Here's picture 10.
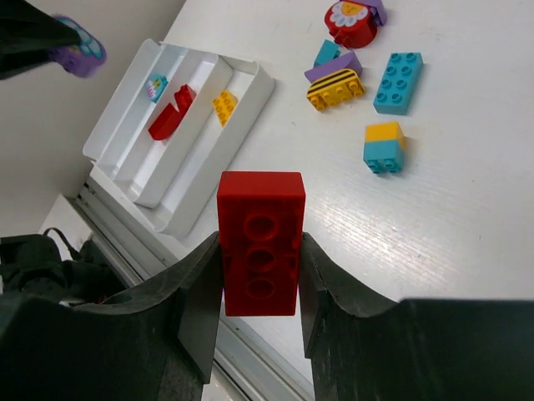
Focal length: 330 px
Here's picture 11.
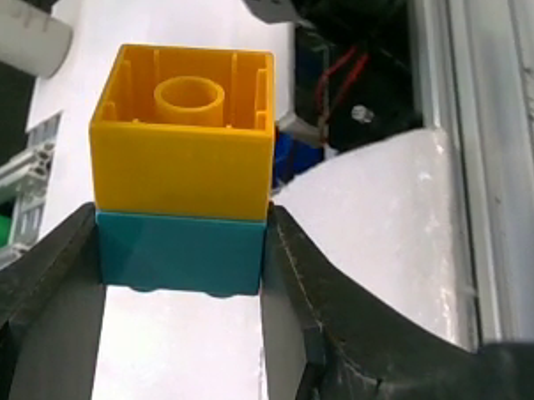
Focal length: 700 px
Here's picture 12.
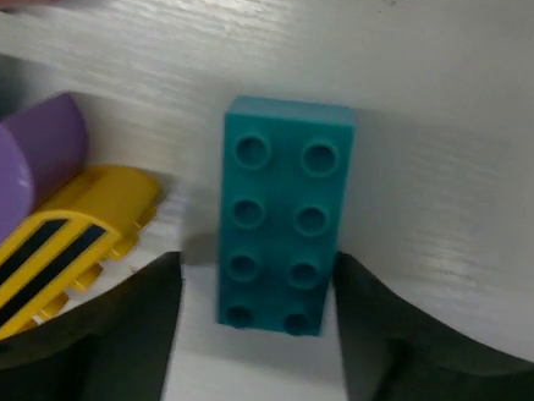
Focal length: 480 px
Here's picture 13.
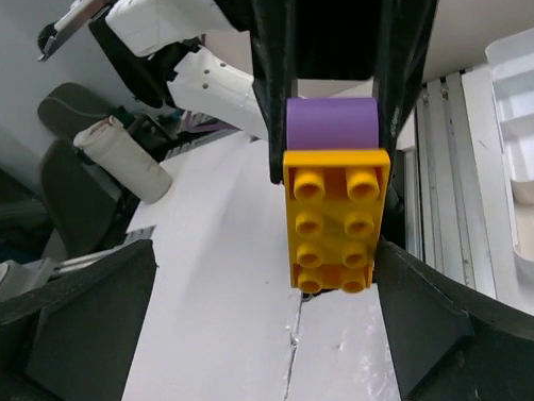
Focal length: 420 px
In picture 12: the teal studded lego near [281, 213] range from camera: 4.8 inches.
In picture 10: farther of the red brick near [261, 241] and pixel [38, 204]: Pixel [38, 204].
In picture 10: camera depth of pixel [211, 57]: 20.9 inches.
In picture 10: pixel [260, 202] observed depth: 4.5 inches.
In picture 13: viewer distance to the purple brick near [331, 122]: 5.7 inches.
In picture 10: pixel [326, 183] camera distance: 14.6 inches.
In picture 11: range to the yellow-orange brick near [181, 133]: 4.6 inches.
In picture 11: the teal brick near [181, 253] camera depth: 5.2 inches.
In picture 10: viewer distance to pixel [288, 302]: 5.5 inches.
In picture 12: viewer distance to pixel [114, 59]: 5.1 inches.
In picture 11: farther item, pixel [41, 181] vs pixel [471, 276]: Pixel [41, 181].
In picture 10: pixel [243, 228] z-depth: 4.7 inches.
